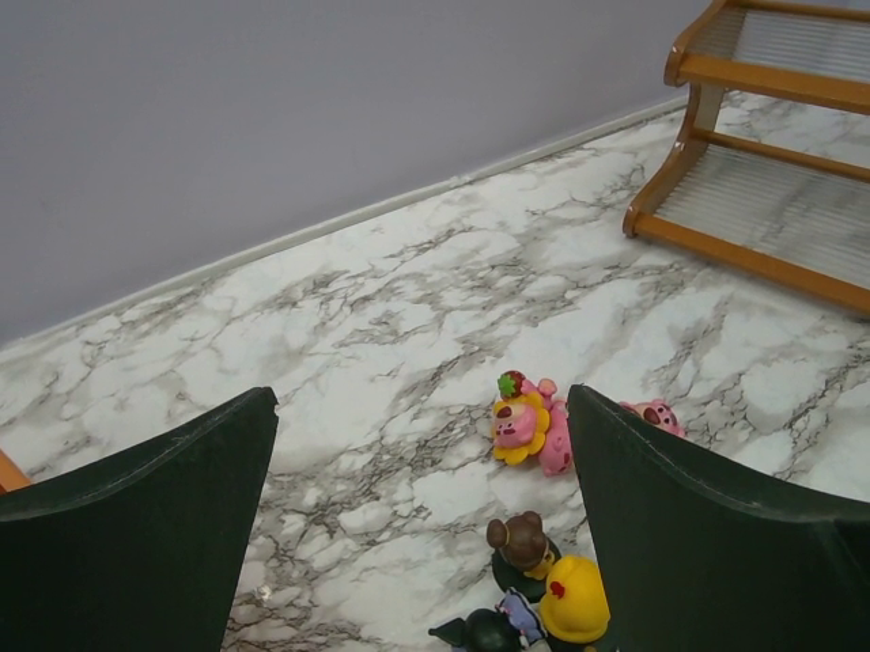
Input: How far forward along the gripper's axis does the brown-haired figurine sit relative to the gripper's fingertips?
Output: 19 mm
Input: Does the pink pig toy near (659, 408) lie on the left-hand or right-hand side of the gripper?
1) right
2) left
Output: 1
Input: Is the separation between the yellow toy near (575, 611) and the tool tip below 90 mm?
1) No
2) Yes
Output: 1
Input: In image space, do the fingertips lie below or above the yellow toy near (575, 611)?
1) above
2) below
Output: 1
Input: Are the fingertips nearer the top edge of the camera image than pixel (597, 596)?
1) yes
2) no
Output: 1
